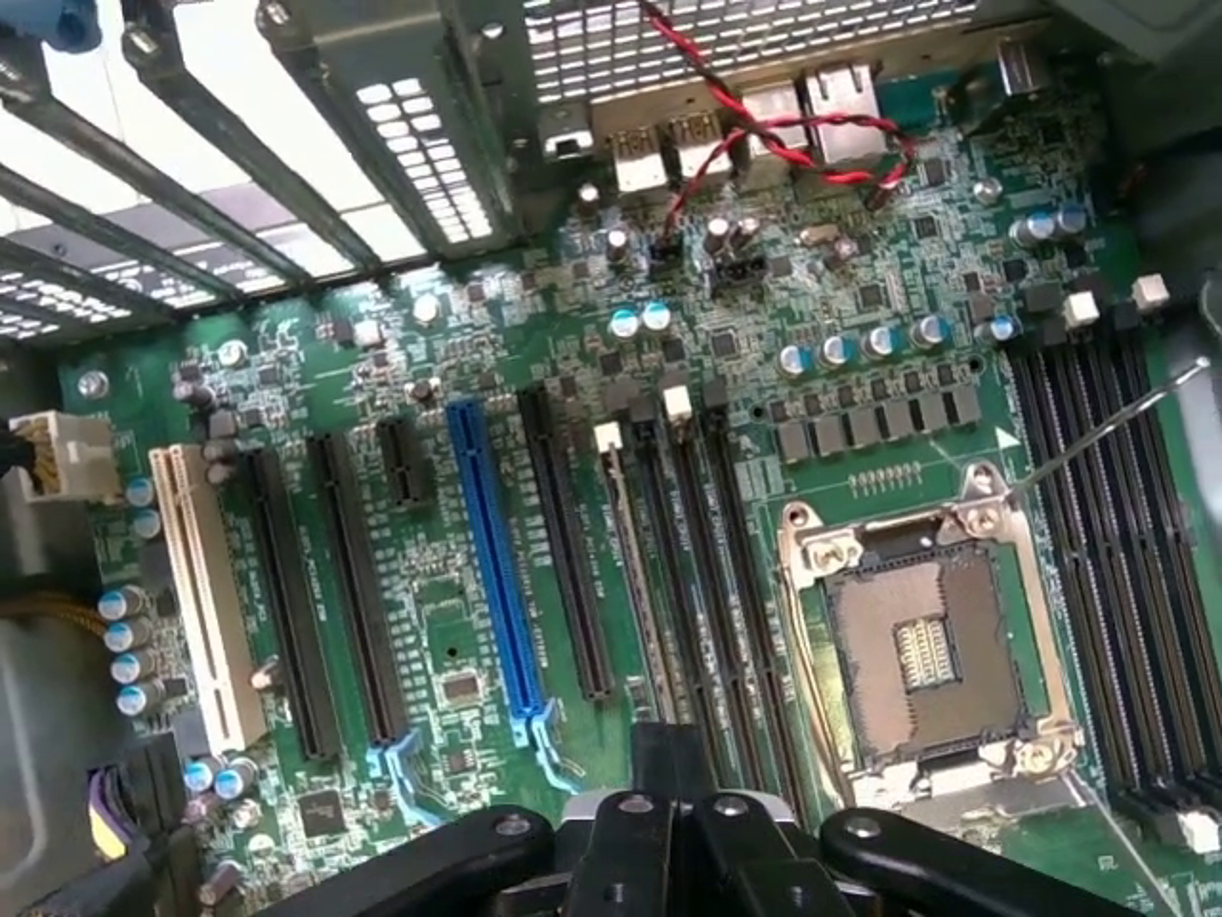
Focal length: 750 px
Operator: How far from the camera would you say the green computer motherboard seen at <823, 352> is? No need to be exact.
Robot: About 214 millimetres
